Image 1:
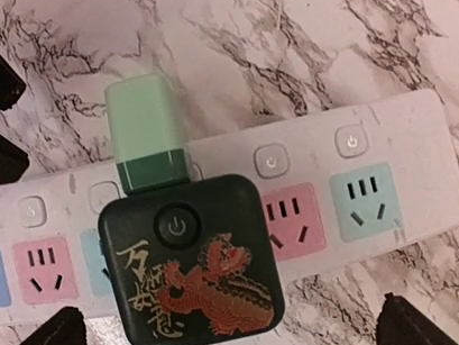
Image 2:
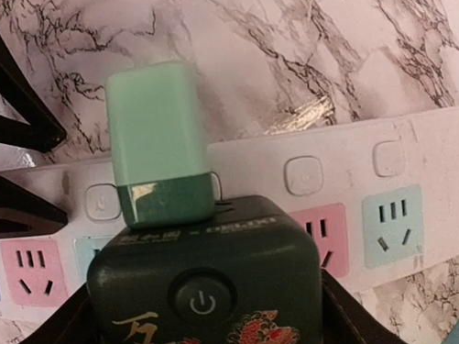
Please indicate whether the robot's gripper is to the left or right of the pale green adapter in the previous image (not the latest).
right
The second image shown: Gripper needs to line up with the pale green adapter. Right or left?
left
